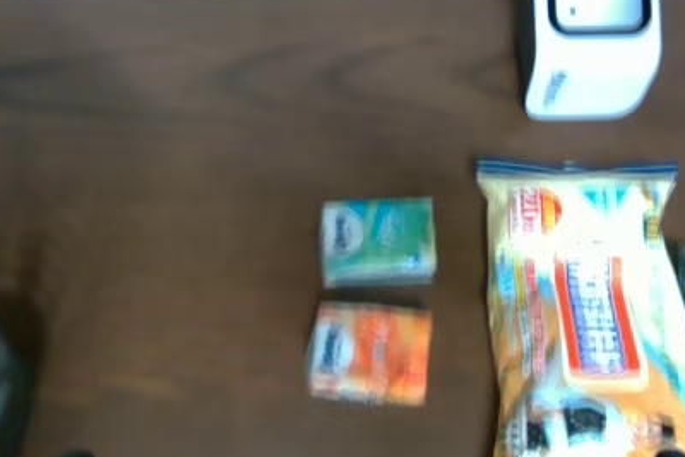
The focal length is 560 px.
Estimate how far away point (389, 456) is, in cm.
34.4
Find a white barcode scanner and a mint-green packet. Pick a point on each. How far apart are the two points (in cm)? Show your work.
White barcode scanner: at (589, 47), depth ≈ 37.4 cm
Mint-green packet: at (375, 231), depth ≈ 36.4 cm
Difference in the image plane ≈ 19.3 cm
Depth difference = 37.4 - 36.4 = 1.0 cm
Straight-line distance = √(difference in the image plane² + depth difference²) = √(19.3² + 1.0²) = 19.3 cm
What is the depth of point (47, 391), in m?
0.356
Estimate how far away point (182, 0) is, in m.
0.469
